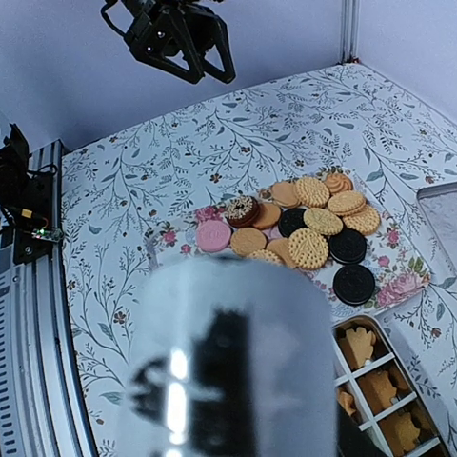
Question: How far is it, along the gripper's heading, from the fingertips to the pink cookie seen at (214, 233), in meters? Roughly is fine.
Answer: Estimated 0.29 meters.

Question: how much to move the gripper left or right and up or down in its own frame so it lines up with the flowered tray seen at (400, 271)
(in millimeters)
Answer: It's 181 millimeters right and 104 millimeters down.

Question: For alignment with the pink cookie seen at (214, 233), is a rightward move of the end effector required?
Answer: no

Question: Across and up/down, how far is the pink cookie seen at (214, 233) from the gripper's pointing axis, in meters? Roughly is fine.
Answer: Shift 0.03 meters left and 0.09 meters down.

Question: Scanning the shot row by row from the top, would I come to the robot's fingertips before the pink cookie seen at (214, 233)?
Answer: No.

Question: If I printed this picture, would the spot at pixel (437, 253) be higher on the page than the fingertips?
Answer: Yes.

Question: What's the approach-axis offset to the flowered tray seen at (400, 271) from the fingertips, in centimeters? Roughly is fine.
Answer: Estimated 22 centimeters.

